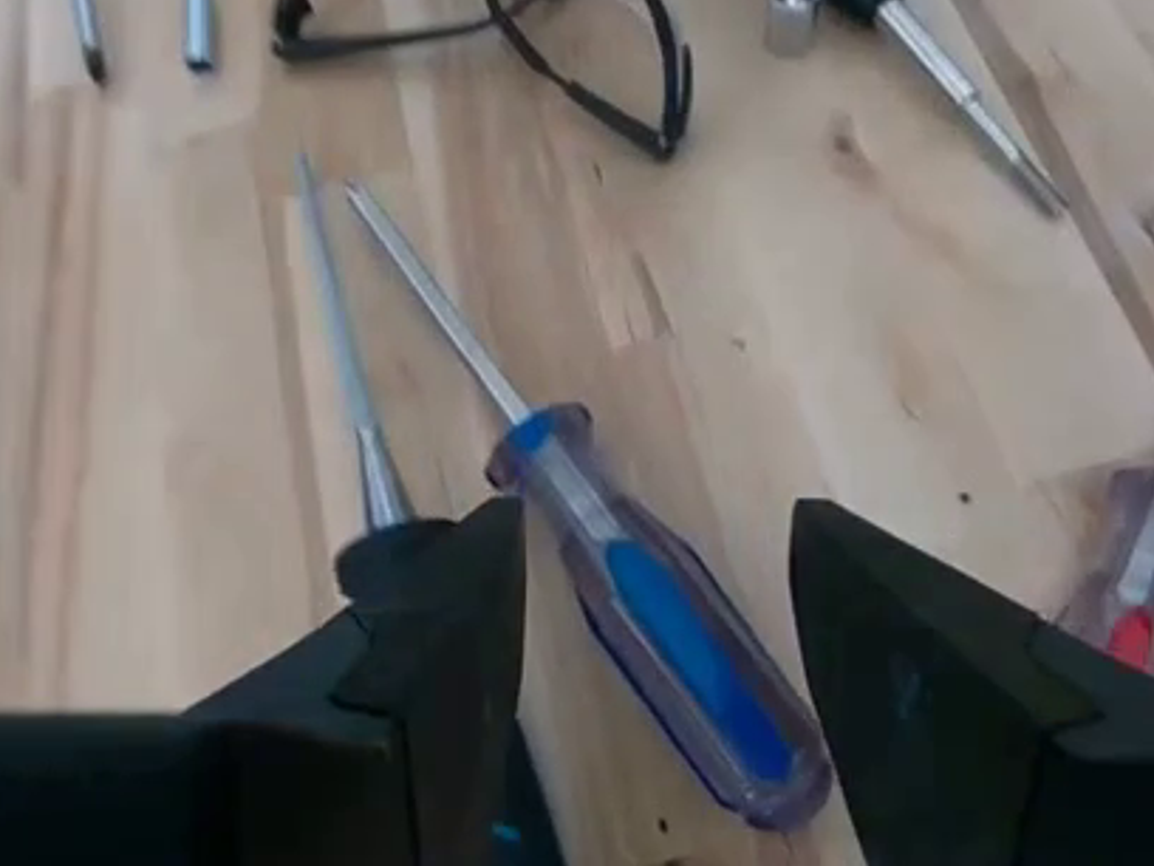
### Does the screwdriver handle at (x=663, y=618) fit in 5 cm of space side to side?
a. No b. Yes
b.

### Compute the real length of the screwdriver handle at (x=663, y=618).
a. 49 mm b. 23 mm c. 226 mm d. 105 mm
d.

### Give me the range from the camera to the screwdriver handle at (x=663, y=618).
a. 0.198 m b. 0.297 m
a.

